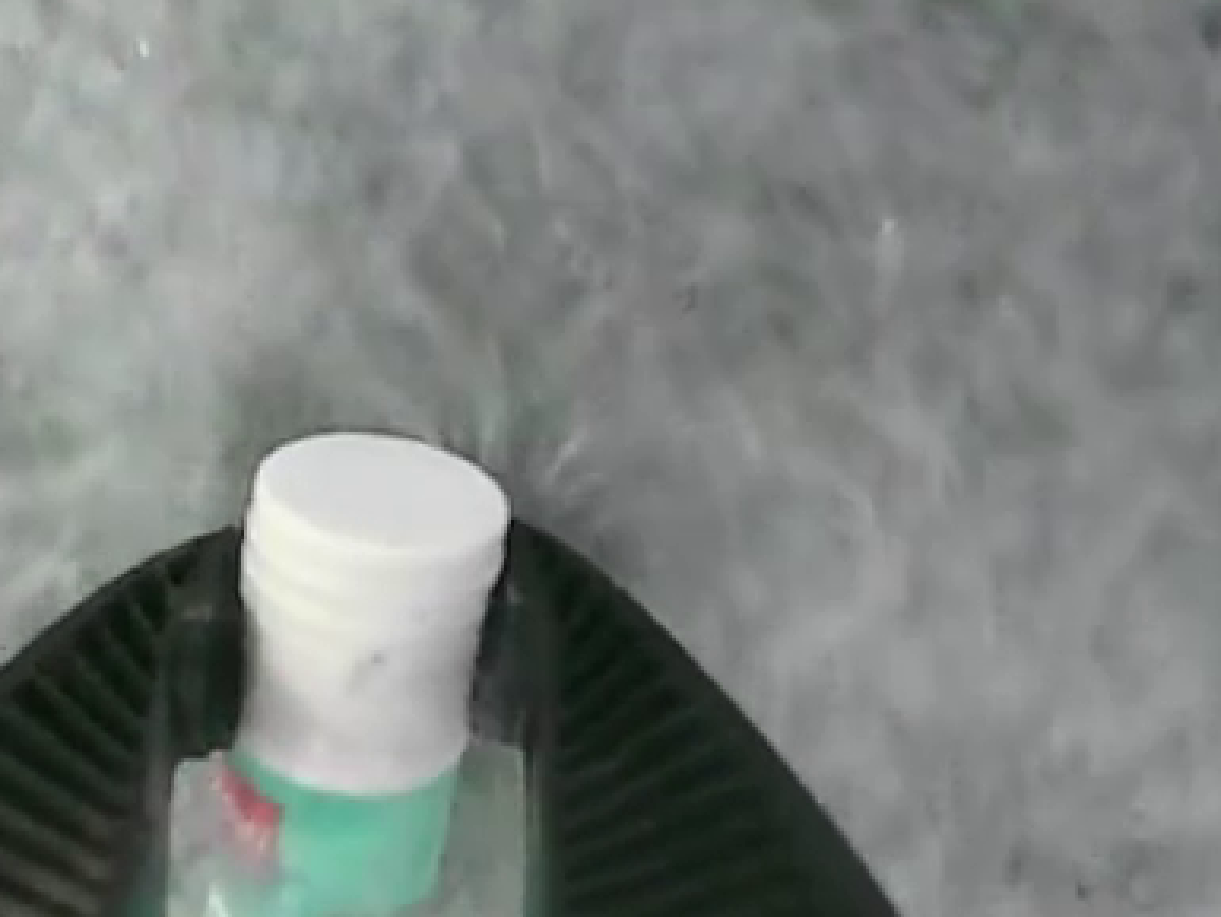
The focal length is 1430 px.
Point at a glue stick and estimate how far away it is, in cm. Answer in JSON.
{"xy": [372, 534], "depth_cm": 10.7}
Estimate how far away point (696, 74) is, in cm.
10.8
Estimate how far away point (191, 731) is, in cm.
11.0
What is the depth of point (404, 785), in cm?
11.5
